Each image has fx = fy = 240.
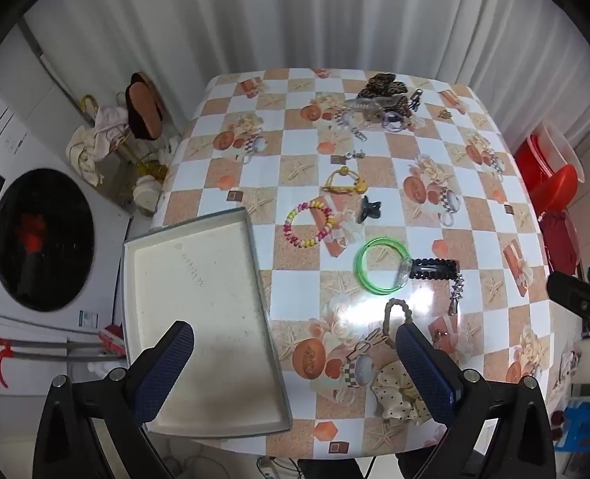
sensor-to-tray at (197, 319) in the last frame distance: 291 mm
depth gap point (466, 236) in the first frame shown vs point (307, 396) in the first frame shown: 61 mm
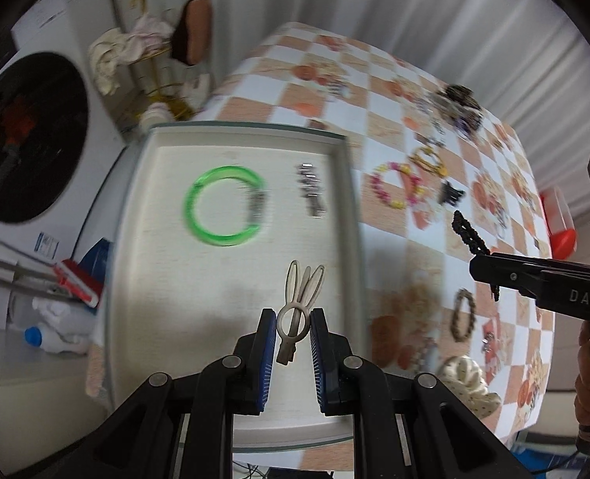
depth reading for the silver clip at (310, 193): 239 mm
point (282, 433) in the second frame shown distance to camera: 157 mm
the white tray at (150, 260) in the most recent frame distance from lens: 189 mm
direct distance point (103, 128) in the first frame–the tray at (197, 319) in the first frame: 776 mm
